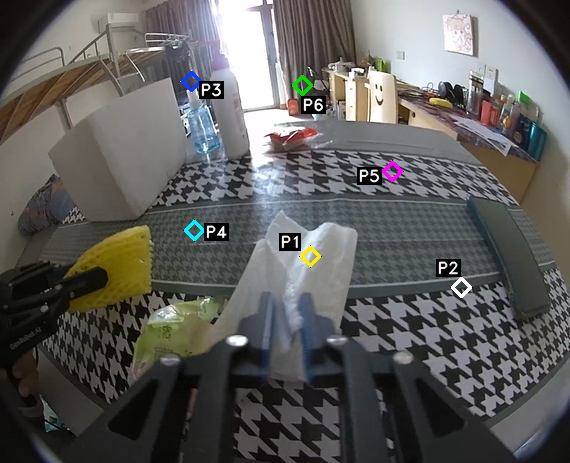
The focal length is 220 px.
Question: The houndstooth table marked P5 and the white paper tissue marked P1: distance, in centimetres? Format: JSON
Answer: {"answer_cm": 21.1}

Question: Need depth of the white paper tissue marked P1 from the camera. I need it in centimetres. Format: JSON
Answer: {"answer_cm": 13.3}

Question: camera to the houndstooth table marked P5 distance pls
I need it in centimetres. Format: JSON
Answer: {"answer_cm": 26.1}

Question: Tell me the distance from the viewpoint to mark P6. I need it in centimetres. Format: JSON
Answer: {"answer_cm": 250.4}

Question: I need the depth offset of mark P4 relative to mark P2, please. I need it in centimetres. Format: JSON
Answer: {"answer_cm": 8.0}

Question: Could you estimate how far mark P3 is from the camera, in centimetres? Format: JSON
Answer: {"answer_cm": 269.9}

